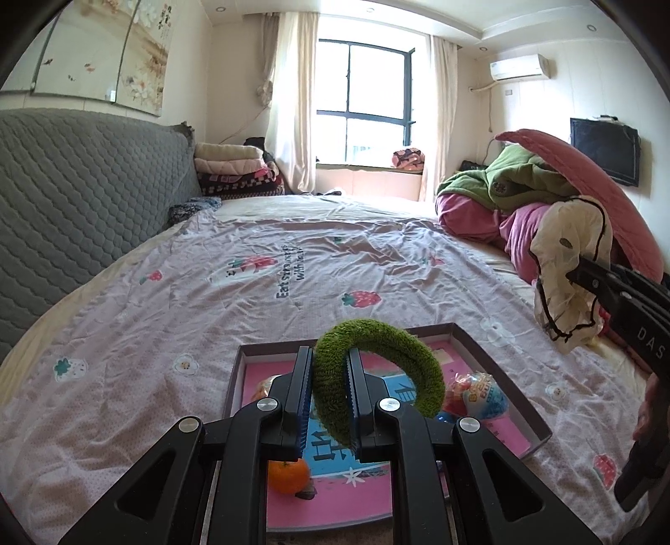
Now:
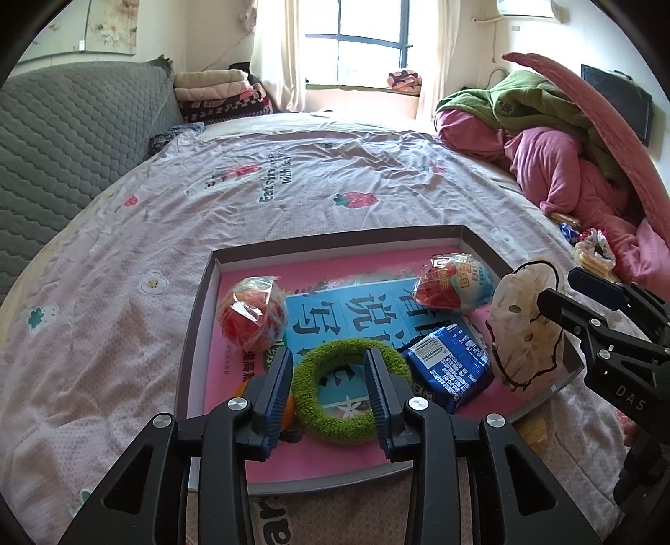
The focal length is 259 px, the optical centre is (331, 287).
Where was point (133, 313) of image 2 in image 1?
[168, 388]
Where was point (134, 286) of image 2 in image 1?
[167, 364]
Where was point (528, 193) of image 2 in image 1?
[521, 272]
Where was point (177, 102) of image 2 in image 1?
[196, 173]
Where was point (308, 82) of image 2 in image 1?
[318, 161]
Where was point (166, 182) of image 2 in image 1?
[189, 263]
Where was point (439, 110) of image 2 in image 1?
[439, 194]
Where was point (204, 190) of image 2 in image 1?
[226, 279]
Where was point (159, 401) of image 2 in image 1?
hidden
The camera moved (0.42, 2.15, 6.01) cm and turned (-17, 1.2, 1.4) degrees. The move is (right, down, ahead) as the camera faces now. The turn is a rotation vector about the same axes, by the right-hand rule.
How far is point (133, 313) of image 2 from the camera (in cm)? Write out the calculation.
In image 1: (168, 388)
Lens distortion: too large to triangulate
Estimated depth ≈ 20.5 cm
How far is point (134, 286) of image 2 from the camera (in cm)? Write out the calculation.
In image 1: (167, 364)
Lens distortion: too large to triangulate
Estimated depth ≈ 23.0 cm
